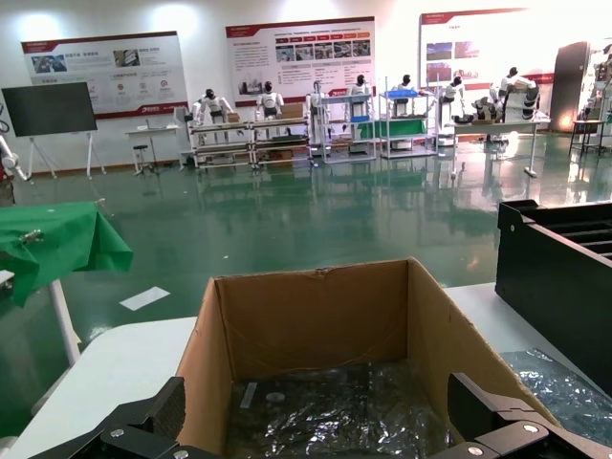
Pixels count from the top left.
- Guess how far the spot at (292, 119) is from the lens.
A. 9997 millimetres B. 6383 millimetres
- B
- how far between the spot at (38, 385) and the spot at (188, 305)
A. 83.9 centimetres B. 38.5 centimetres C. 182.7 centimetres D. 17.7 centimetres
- A
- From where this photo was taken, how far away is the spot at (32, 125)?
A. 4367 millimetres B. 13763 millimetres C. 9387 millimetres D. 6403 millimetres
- D
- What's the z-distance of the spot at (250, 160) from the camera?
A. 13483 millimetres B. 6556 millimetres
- B
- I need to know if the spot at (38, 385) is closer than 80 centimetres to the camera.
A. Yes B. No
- B
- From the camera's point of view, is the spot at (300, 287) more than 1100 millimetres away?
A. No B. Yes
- A
